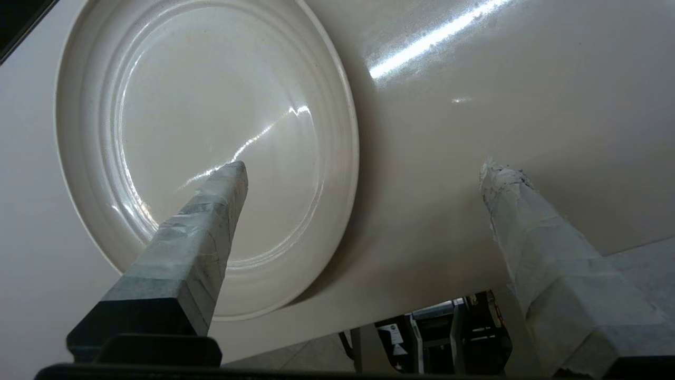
<question>Given 0.5 m, is the plate @ (211, 132) nearer the camera than that? Yes or no?</question>
<answer>yes</answer>
<question>Tell me which of the spot at (621, 98) and the spot at (363, 282) is more distant from the lens.</question>
<answer>the spot at (363, 282)</answer>
<question>Can you tell how much farther the camera is from the spot at (254, 141) than from the spot at (523, 16)? [metres] Roughly is fine.</question>
<answer>0.05 m</answer>
<question>What's the camera's distance to the spot at (254, 281)? [metres] Roughly is fine.</question>
<answer>0.21 m</answer>
